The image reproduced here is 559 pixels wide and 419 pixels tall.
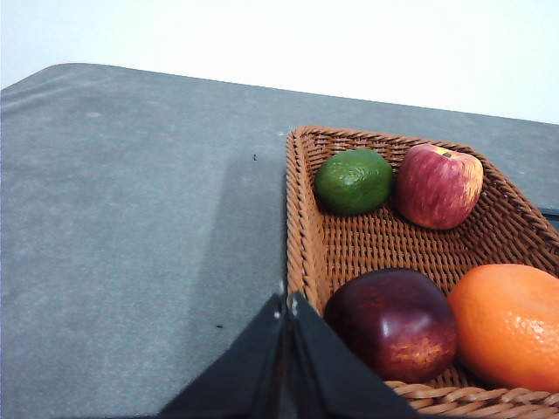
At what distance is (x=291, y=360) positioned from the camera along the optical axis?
0.113 meters

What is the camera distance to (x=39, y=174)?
38.1 centimetres

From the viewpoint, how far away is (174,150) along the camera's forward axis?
1.512ft

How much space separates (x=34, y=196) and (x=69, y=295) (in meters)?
0.134

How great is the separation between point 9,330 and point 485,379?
0.903 feet

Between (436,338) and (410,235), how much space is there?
0.560 ft

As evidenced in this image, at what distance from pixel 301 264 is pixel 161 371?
0.333 feet

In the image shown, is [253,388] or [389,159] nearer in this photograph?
[253,388]

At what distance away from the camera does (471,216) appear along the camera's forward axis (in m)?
0.364

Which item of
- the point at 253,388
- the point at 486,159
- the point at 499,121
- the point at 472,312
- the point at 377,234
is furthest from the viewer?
the point at 499,121

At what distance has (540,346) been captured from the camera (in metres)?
0.197

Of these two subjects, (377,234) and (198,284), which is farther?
(377,234)

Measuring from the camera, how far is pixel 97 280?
0.914 feet

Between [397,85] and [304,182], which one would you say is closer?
[304,182]

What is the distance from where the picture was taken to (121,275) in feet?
0.938

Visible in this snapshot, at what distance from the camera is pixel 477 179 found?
1.097ft

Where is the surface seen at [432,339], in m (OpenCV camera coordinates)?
(0.069, 0.063, 0.194)

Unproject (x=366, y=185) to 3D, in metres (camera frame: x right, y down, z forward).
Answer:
(0.065, -0.020, 0.341)

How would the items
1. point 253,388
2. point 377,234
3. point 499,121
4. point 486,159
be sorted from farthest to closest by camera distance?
1. point 499,121
2. point 486,159
3. point 377,234
4. point 253,388

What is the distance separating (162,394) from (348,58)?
2.021 feet

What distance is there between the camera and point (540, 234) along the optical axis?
29.4 centimetres

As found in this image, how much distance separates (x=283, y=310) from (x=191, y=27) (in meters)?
0.660

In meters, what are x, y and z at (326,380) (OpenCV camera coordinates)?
(0.007, 0.034, 0.078)
